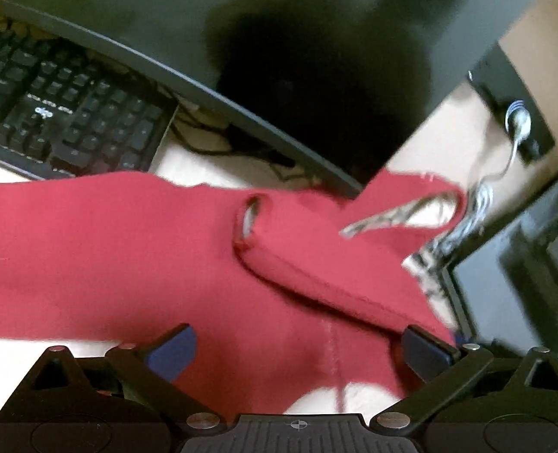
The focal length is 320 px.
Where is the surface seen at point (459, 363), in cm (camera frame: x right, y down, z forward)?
(5.5, 4.1, 8.0)

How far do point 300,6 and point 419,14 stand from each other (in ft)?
0.35

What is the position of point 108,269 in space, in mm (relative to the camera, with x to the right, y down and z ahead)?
(-110, 26, 187)

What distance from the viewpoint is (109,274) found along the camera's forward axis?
18.6 centimetres

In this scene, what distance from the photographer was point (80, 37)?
0.19 m

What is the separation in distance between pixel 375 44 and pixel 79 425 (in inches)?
11.35

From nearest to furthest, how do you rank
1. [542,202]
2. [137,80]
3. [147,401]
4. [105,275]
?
[147,401] < [105,275] < [137,80] < [542,202]

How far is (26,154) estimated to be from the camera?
17.1cm

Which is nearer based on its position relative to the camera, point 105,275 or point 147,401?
point 147,401

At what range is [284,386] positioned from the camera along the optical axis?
221 millimetres

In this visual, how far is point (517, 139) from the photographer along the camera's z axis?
45.8 centimetres

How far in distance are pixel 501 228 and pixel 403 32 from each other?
542mm

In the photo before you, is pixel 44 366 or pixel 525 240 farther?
pixel 525 240

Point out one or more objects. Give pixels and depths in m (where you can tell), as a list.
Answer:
- large dark monitor (297, 50): 0.227 m
- red fleece hoodie (124, 257)
- black keyboard (51, 106)

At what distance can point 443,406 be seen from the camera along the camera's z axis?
62 mm

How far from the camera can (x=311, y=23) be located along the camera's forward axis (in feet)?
0.71

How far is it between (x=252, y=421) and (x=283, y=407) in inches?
6.97

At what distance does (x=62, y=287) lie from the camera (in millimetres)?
164
